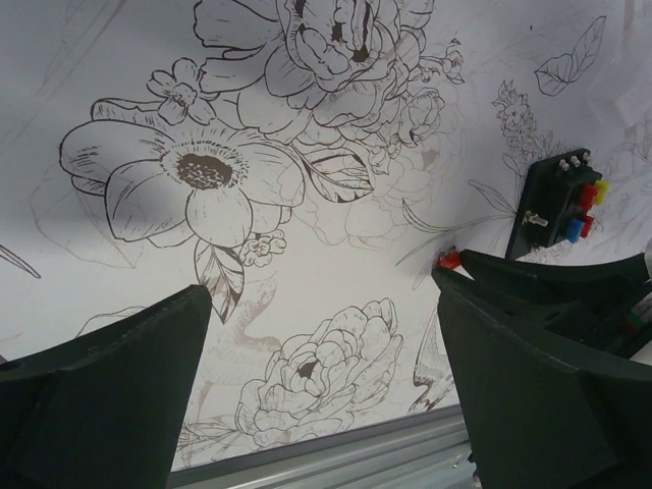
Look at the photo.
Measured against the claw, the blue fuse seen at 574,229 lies right.
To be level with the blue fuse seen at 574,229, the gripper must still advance 13 centimetres.
